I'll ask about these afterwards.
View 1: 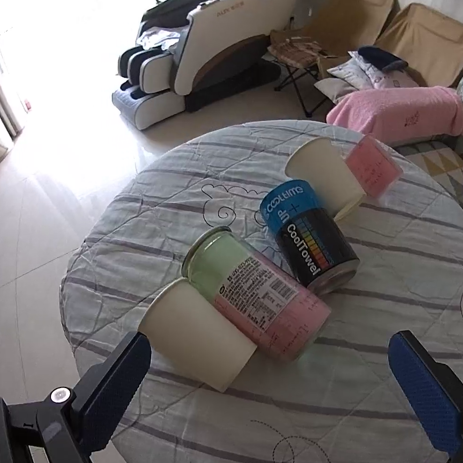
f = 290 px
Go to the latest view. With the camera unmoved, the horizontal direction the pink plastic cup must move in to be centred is left.
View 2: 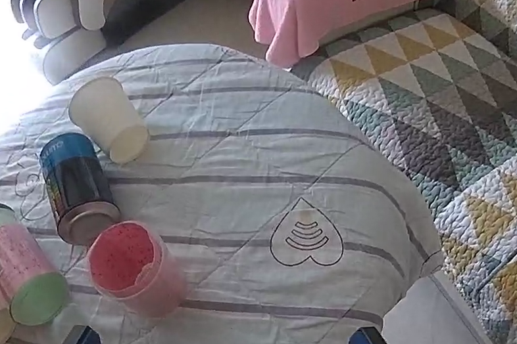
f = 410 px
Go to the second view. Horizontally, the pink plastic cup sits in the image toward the left.
